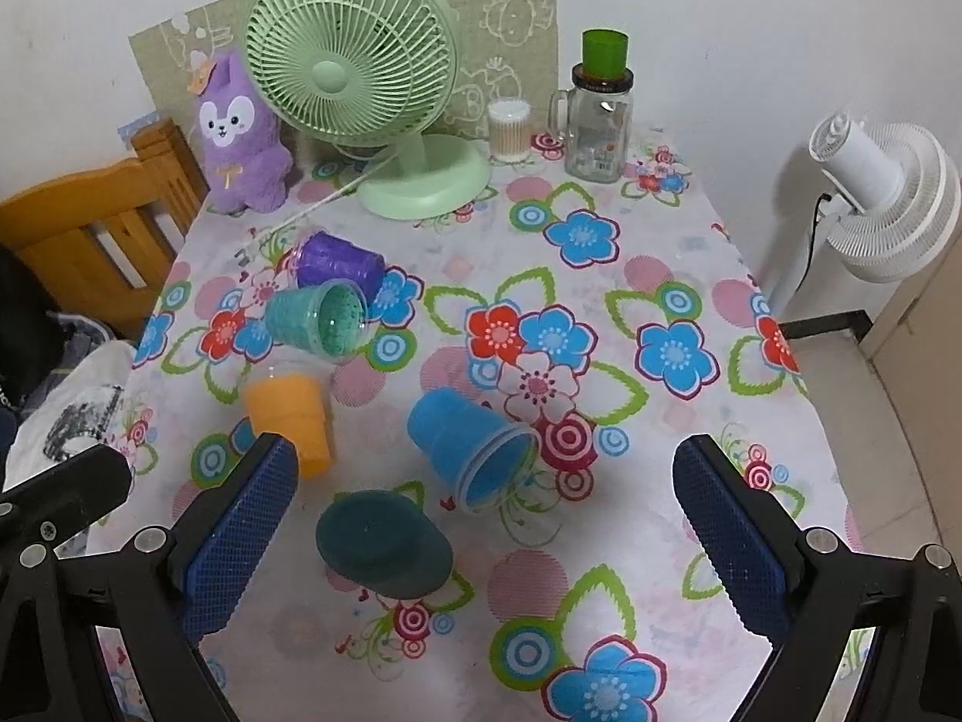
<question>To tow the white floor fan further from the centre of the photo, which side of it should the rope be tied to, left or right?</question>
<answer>Right.</answer>
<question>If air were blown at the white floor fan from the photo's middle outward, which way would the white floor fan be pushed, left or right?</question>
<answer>Right.</answer>
